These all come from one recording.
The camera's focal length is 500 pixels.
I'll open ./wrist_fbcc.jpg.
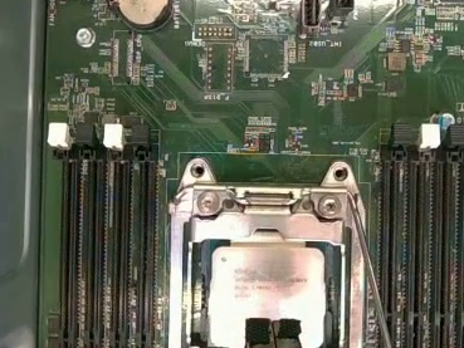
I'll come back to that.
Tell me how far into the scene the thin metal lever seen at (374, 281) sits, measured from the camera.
roughly 19.3 centimetres
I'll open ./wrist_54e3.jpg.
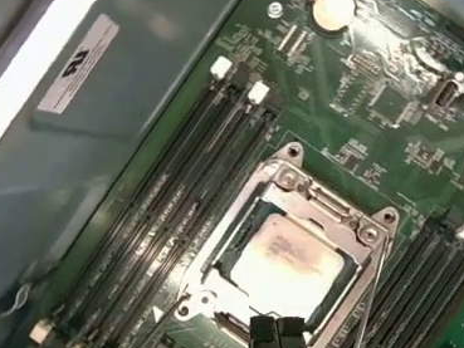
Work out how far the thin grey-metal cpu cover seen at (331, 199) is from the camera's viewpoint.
roughly 23.5 centimetres
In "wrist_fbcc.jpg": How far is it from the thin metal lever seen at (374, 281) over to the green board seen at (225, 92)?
roughly 9.3 centimetres
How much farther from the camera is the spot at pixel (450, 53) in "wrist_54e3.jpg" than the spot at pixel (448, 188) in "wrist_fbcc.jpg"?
4.6 centimetres
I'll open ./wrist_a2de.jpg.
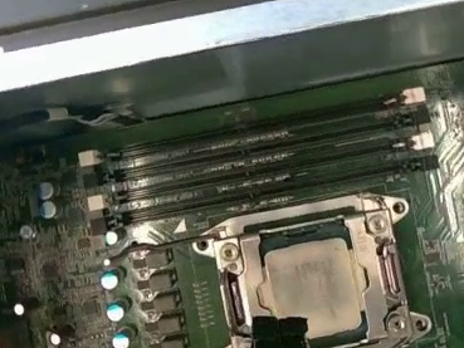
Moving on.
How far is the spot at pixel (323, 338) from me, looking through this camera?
roughly 23.1 centimetres
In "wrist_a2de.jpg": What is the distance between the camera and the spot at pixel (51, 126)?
roughly 21.8 centimetres
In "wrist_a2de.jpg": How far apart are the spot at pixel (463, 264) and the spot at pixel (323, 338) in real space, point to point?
roughly 7.4 centimetres
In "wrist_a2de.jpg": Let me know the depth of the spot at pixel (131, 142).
roughly 23.9 centimetres
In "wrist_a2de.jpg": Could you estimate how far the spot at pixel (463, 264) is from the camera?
roughly 23.3 centimetres
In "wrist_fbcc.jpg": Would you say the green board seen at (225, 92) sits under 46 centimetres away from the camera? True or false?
true
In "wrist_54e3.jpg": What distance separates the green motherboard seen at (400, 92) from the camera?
roughly 23.8 centimetres
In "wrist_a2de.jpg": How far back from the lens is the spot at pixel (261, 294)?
roughly 23.2 centimetres
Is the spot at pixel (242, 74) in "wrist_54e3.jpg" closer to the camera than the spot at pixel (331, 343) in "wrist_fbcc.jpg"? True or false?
false
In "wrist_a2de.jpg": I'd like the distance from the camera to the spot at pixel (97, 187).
roughly 22.6 centimetres
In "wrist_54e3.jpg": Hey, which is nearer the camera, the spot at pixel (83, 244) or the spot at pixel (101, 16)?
the spot at pixel (101, 16)
